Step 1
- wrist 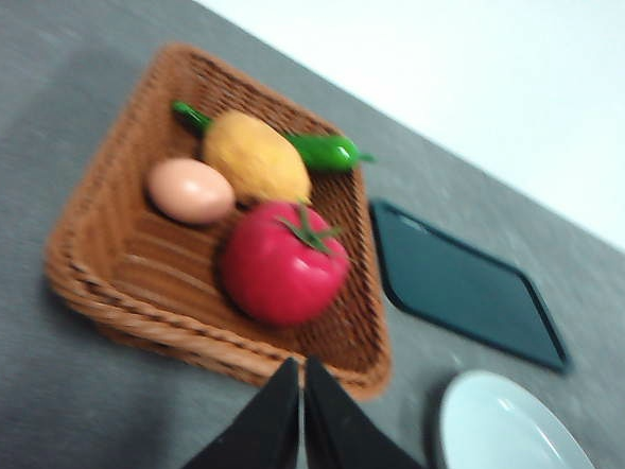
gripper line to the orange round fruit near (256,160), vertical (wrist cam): up by 0.5 inches
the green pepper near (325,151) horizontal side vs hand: right
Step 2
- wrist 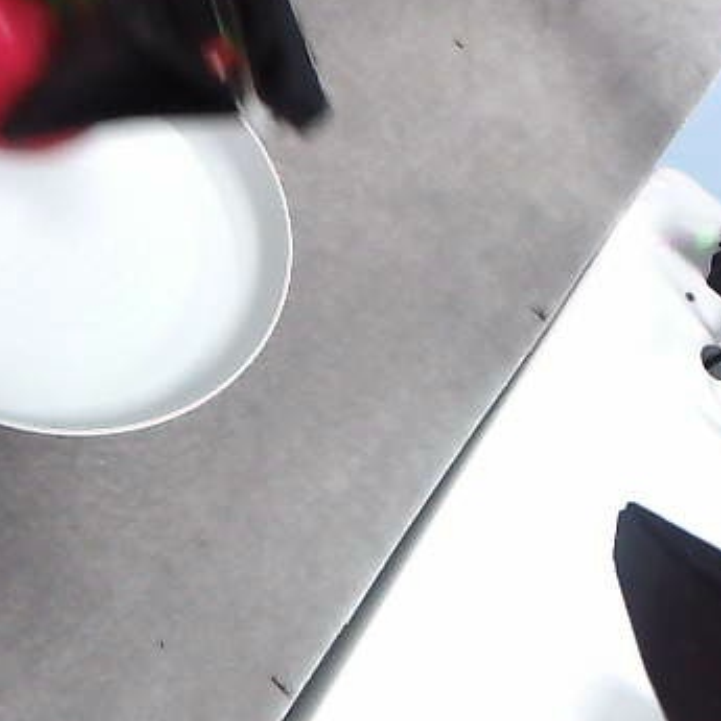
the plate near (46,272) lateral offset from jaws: left by 3.4 inches
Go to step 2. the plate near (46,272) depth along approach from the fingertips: 9.6 inches
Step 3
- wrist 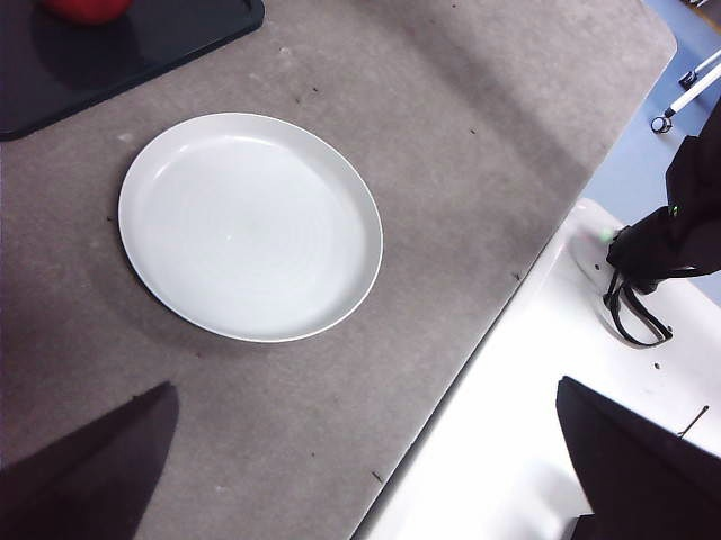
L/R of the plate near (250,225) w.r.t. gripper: left
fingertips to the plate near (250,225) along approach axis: 10.3 inches
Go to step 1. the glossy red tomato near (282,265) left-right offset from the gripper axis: left by 0.5 inches
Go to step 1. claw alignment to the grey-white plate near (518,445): right by 7.1 inches; down by 8.6 inches
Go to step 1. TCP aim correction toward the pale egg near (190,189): left by 2.9 inches; up by 0.0 inches
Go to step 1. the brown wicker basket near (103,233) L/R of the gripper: left
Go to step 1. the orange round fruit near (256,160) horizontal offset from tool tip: left by 1.4 inches
